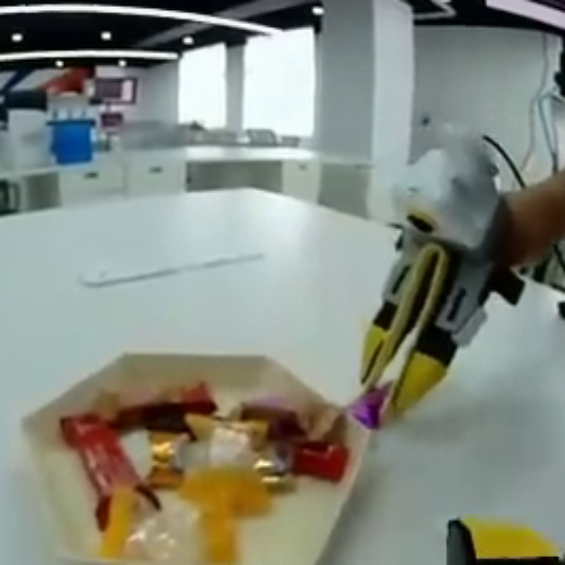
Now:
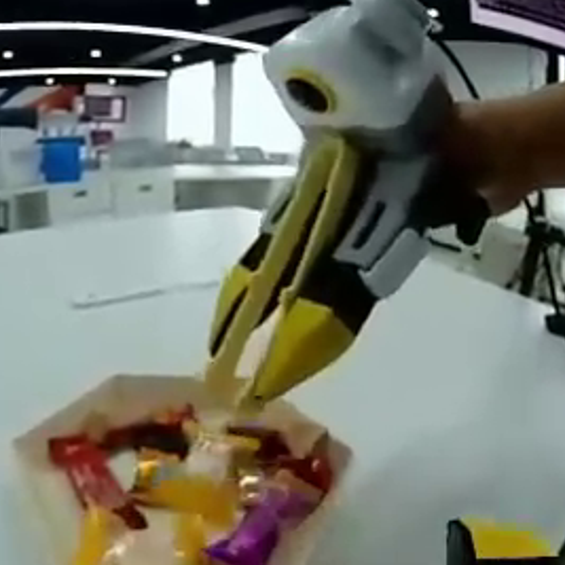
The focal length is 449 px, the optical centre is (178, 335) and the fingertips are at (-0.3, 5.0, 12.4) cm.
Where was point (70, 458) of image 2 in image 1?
[83, 437]
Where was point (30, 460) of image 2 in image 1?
[41, 439]
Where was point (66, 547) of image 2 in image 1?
[77, 529]
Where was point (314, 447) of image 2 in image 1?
[331, 429]
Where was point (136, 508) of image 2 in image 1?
[151, 491]
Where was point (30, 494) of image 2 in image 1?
[41, 475]
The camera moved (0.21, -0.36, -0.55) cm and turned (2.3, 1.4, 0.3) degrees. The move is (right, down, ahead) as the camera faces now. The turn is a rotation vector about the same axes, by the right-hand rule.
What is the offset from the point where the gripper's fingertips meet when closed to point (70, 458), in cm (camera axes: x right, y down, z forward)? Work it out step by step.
Same point in image 1: (83, 437)
Lens distortion: small
Without the rotation = (83, 437) rotated by (-2.3, -1.4, -0.3) degrees = (71, 457)
Parallax in x = 71 - 70 = 1 px, too small to triangulate
Estimated depth ≈ 28.8 cm
Right of the camera ≈ -7.2 cm
Down from the camera ≈ 8.3 cm
Offset = (right, down, depth) - fingertips = (-7.2, 8.3, 28.8) - (-0.3, 5.0, 12.4) = (-6.9, 3.3, 16.4) cm
Would the fingertips close on that exact spot? no
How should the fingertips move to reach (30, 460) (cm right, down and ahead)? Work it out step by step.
Same point in image 1: (41, 439)
Lens distortion: too large to triangulate
Estimated depth ≈ 28.5 cm
Right of the camera ≈ -10.1 cm
Down from the camera ≈ 8.5 cm
Offset = (right, down, depth) - fingertips = (-10.1, 8.5, 28.5) - (-0.3, 5.0, 12.4) = (-9.8, 3.5, 16.1) cm
Would the fingertips close on that exact spot? no
